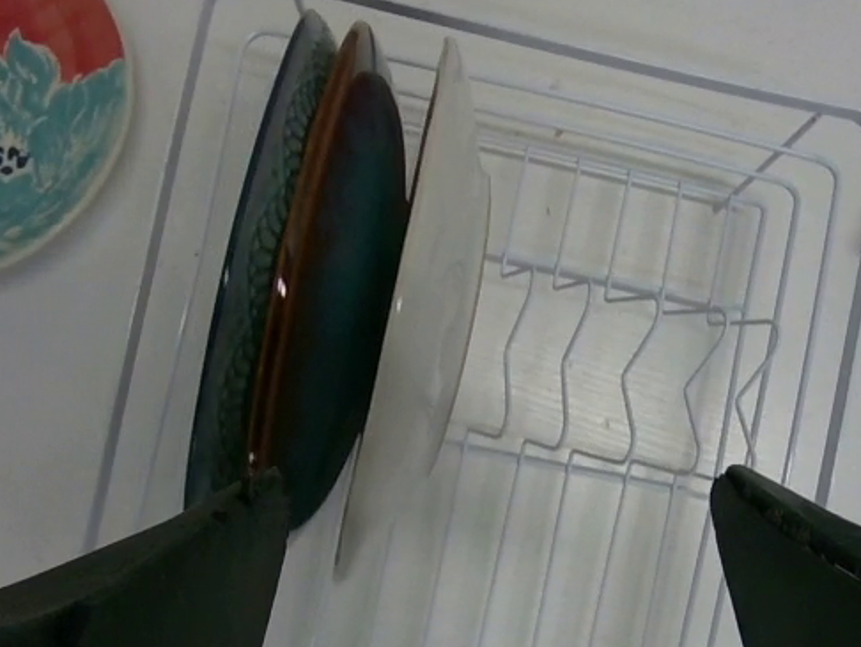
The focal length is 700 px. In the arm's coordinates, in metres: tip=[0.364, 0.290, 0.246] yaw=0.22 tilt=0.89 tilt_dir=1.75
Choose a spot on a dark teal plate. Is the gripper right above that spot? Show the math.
Dark teal plate: at (241, 350)
Where the gripper would land: (479, 435)
Gap right in the picture: about -0.067 m
Gap up in the picture: about 0.031 m
Picture right, in the arm's axes = (cos(yaw), sin(yaw)) = (cos(0.22), sin(0.22)) = (0.976, 0.218)
Picture up, in the arm's axes = (-sin(yaw), cos(yaw)) = (-0.218, 0.976)
Move = gap right * picture right + gap up * picture up = -0.067 * (0.976, 0.218) + 0.031 * (-0.218, 0.976) = (-0.072, 0.016) m
Target = tip + move = (0.364, 0.290) + (-0.072, 0.016) = (0.292, 0.306) m
Length of the move = sqrt((-0.072)^2 + 0.016^2) = 0.074 m
Lined up (within 0.02 m)? 0.074 >= 0.02, so no
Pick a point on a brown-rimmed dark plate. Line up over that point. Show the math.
Brown-rimmed dark plate: at (342, 280)
Where the gripper would land: (479, 435)
Gap right in the picture: about -0.041 m
Gap up in the picture: about 0.051 m
Picture right, in the arm's axes = (cos(yaw), sin(yaw)) = (cos(0.22), sin(0.22)) = (0.976, 0.218)
Picture up, in the arm's axes = (-sin(yaw), cos(yaw)) = (-0.218, 0.976)
Move = gap right * picture right + gap up * picture up = -0.041 * (0.976, 0.218) + 0.051 * (-0.218, 0.976) = (-0.051, 0.041) m
Target = tip + move = (0.364, 0.290) + (-0.051, 0.041) = (0.313, 0.331) m
Length of the move = sqrt((-0.051)^2 + 0.041^2) = 0.065 m
Lined up before moving (within 0.02 m)? 0.065 >= 0.02, so no
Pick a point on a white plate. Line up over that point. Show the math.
White plate: at (436, 280)
Where the gripper would land: (479, 435)
Gap right in the picture: about -0.015 m
Gap up in the picture: about 0.053 m
Picture right, in the arm's axes = (cos(yaw), sin(yaw)) = (cos(0.22), sin(0.22)) = (0.976, 0.218)
Picture up, in the arm's axes = (-sin(yaw), cos(yaw)) = (-0.218, 0.976)
Move = gap right * picture right + gap up * picture up = -0.015 * (0.976, 0.218) + 0.053 * (-0.218, 0.976) = (-0.026, 0.048) m
Target = tip + move = (0.364, 0.290) + (-0.026, 0.048) = (0.338, 0.338) m
Length of the move = sqrt((-0.026)^2 + 0.048^2) = 0.055 m
Lined up before moving (within 0.02 m)? 0.055 >= 0.02, so no
